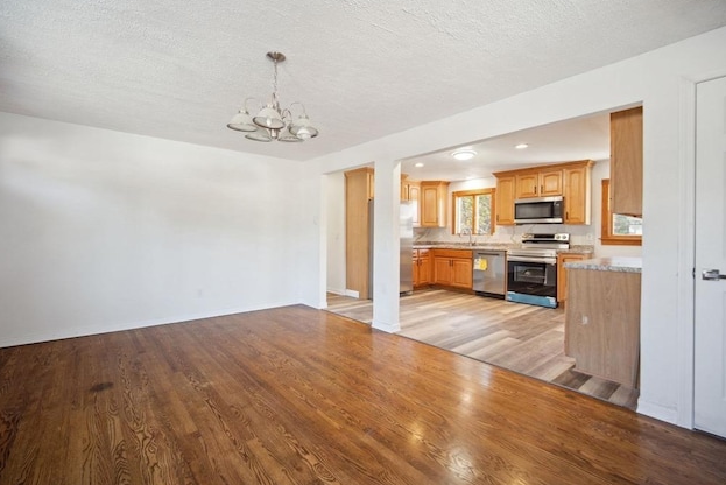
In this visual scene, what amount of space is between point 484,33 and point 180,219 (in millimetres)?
4187

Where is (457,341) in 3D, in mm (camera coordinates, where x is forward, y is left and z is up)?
(3675, -1065, -1112)

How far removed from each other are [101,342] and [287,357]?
221 cm

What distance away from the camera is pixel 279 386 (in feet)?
8.44

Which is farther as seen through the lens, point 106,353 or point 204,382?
point 106,353

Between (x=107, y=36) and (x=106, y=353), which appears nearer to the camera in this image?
(x=107, y=36)

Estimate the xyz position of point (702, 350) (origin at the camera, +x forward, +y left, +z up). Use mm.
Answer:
(2019, -2090, -664)

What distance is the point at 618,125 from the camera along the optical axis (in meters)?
2.55

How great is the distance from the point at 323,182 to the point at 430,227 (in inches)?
136

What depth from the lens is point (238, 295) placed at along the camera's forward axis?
4952 mm

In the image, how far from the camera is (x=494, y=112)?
2.99 m

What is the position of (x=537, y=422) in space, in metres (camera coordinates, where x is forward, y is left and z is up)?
(2.10, -1.12, -1.16)

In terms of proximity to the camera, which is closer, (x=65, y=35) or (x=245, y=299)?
(x=65, y=35)

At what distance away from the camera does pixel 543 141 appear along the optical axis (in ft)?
13.8

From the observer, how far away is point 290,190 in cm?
549

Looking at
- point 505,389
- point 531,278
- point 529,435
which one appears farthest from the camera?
point 531,278

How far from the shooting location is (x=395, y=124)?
142 inches

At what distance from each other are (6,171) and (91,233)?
94 cm

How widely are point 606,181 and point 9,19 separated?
7093mm

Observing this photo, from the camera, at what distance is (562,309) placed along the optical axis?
523 cm

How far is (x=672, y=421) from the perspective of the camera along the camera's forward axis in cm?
208

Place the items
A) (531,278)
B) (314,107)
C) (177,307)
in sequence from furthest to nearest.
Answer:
(531,278) → (177,307) → (314,107)

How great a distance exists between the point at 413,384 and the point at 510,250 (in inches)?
160
